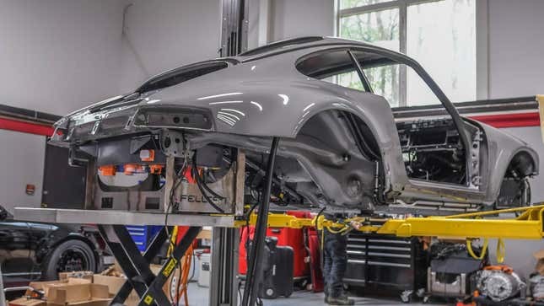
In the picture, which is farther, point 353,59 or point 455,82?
point 455,82

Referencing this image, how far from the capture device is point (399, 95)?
28.7 ft

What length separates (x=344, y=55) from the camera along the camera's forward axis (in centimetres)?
308

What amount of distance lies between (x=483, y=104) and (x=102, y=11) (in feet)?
25.6

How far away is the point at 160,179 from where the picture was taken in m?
2.87

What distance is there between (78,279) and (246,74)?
3.38 m

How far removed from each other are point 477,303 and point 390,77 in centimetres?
418

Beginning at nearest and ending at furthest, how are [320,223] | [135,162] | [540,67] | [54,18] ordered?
[135,162] → [320,223] → [540,67] → [54,18]

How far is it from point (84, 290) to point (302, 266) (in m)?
3.90

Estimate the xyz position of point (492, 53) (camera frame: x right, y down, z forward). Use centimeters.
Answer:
(337, -152, 803)

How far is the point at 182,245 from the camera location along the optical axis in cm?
276

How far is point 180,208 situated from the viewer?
8.03ft

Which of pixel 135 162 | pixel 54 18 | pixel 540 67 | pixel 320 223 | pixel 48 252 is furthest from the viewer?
pixel 54 18

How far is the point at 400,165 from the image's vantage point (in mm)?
2977

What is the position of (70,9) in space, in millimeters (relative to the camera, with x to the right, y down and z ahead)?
(-3990, -2838, 10398)

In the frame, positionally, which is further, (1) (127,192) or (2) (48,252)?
(2) (48,252)

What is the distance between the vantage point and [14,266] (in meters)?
5.57

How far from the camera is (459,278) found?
6.68 m

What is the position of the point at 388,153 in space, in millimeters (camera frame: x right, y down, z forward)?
(642, 0, 2896)

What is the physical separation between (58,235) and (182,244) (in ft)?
12.5

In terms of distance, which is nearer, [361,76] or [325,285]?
[361,76]

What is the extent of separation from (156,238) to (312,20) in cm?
722

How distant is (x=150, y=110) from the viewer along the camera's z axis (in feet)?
7.00
